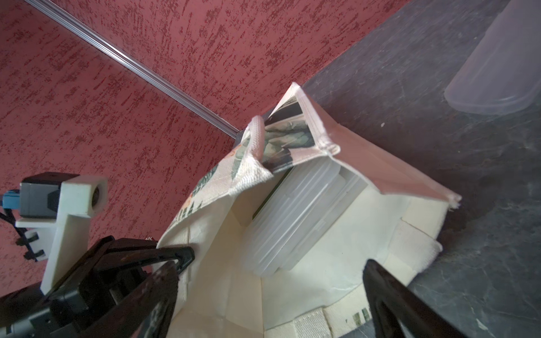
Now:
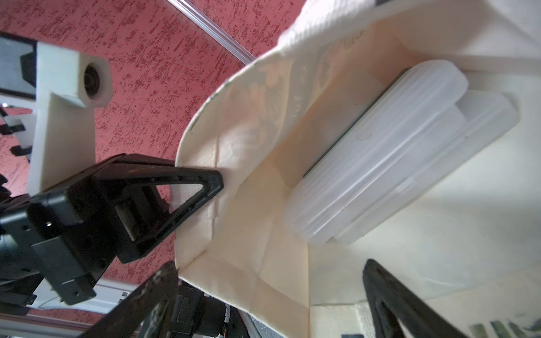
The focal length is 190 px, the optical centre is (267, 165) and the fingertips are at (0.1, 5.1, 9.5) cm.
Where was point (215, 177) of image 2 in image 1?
[187, 252]
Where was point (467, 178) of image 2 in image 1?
[352, 215]
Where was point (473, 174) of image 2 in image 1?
[354, 211]
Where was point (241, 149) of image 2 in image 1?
[207, 227]
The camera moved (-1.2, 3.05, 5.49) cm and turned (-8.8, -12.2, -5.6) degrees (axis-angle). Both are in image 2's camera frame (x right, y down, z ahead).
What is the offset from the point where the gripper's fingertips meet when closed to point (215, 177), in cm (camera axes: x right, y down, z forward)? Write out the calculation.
In image 1: (187, 252)
Lens distortion: small, but non-square pixels can throw off triangulation
Estimated depth: about 14.9 cm
Right of the camera = (x - centre x) * depth / focal length = (215 - 267) * 14.9 / 190 = -4.1 cm
Down from the camera = (y - centre y) * depth / focal length = (177 - 165) * 14.9 / 190 = 0.9 cm
From the fingertips = (right, down, depth) - fingertips = (-4.1, 0.9, 14.9) - (0.1, 5.1, 9.5) = (-4.2, -4.2, 5.4) cm
Between the fingers? no
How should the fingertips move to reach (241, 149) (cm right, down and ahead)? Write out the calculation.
In image 1: (207, 227)
Lens distortion: small, but non-square pixels can throw off triangulation
Estimated depth: about 15.1 cm
Right of the camera = (x - centre x) * depth / focal length = (241 - 267) * 15.1 / 190 = -2.1 cm
Down from the camera = (y - centre y) * depth / focal length = (149 - 165) * 15.1 / 190 = -1.3 cm
From the fingertips = (right, down, depth) - fingertips = (-2.1, -1.3, 15.1) - (0.1, 5.1, 9.5) = (-2.2, -6.4, 5.6) cm
Between the fingers? no
